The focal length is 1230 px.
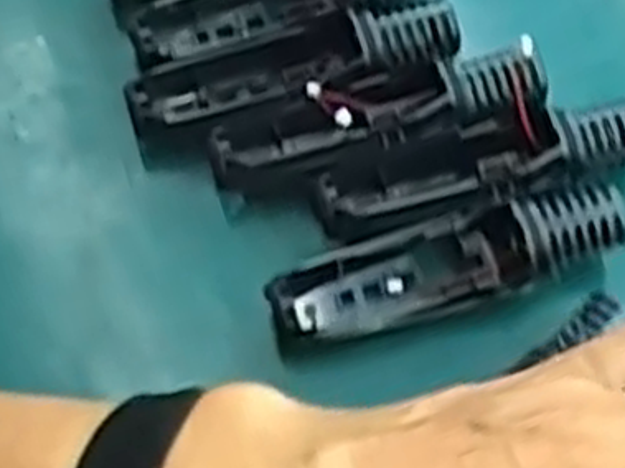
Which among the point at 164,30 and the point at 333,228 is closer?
the point at 333,228

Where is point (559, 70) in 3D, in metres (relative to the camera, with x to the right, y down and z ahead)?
(0.097, -0.064, 0.479)

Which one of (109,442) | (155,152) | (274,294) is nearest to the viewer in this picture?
(109,442)

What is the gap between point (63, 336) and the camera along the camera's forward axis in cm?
43.1

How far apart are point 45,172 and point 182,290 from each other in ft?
0.210

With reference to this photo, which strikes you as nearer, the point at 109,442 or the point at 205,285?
the point at 109,442

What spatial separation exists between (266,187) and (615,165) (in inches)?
4.86

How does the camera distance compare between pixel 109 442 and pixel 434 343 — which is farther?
pixel 434 343

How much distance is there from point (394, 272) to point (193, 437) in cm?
13.4

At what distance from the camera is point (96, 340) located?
43.1 centimetres

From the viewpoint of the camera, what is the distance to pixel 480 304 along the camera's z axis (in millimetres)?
407

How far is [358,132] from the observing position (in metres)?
0.431

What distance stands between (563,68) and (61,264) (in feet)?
0.675

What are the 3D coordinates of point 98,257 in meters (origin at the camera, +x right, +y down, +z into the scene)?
(-0.076, 0.008, 0.437)

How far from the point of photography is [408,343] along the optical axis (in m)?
0.409

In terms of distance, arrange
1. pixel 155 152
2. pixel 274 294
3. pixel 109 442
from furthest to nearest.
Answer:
pixel 155 152 > pixel 274 294 > pixel 109 442

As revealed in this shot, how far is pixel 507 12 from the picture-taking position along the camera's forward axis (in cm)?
48.5

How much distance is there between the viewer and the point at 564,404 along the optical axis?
1.006 ft

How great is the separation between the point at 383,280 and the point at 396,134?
52 mm

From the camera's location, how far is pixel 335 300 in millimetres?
422

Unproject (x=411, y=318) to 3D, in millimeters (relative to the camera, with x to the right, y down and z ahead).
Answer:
(33, 28, 407)

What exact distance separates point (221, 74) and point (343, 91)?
0.049 metres

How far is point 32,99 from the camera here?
1.467 feet
